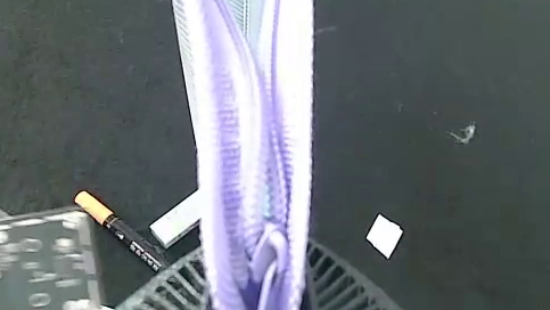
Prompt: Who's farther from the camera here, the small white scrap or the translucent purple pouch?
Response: The small white scrap

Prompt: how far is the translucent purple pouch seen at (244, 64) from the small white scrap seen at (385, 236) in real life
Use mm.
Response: 269 mm

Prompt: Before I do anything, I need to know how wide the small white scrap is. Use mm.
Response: 22 mm

